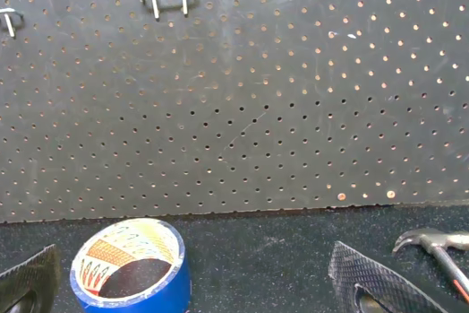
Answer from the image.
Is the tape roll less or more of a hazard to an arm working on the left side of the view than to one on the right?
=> more
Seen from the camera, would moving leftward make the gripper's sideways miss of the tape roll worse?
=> no
